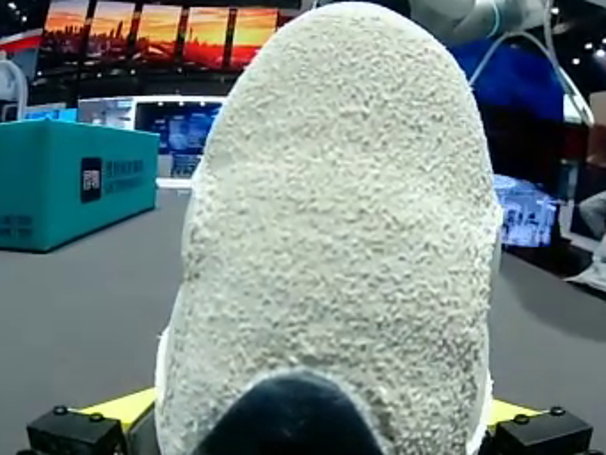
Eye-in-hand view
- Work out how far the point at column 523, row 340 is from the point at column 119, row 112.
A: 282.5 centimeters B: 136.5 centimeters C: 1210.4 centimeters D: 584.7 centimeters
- D
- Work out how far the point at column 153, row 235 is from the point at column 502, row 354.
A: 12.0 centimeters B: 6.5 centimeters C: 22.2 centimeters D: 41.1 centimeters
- D
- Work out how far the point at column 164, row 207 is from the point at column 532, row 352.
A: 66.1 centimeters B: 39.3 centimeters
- A
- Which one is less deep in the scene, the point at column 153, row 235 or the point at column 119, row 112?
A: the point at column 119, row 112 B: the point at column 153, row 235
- B
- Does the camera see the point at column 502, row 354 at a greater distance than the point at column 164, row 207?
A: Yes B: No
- B
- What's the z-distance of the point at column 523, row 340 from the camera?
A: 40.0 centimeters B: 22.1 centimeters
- B
